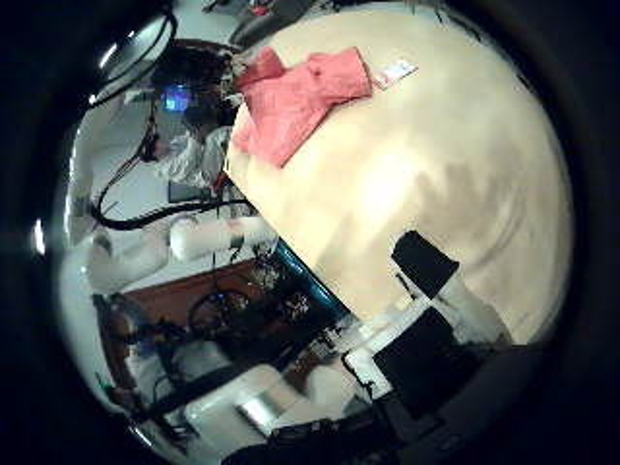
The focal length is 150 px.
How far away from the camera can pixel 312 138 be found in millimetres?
297

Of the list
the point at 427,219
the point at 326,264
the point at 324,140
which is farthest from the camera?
the point at 326,264

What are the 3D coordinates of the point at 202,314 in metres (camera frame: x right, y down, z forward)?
(-1.030, 0.862, 1.122)

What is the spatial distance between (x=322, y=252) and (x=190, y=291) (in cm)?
162.6

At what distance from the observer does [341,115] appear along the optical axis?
241mm

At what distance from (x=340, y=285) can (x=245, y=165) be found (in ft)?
1.735

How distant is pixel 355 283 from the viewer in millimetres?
282

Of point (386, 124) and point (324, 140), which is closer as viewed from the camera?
point (386, 124)

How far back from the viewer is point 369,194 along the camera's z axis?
0.787 feet

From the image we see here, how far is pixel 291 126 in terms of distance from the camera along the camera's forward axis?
0.279 metres

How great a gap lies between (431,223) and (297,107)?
1.072 ft

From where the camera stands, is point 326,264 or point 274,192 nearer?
point 326,264

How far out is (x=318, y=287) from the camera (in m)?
0.416

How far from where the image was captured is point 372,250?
0.250 metres

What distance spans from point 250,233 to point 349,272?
1.017 ft

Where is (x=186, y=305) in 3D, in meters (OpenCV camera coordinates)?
(-1.195, 0.772, 1.092)

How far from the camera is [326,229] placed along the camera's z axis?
31.3cm

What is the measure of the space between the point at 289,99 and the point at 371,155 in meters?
0.203

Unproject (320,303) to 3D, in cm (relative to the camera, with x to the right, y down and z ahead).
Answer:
(4.7, 23.1, 42.0)

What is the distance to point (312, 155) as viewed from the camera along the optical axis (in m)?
0.306

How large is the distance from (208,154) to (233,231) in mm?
1204

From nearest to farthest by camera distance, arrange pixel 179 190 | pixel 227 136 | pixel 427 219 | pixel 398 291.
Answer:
1. pixel 427 219
2. pixel 398 291
3. pixel 227 136
4. pixel 179 190

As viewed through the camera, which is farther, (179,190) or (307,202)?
(179,190)
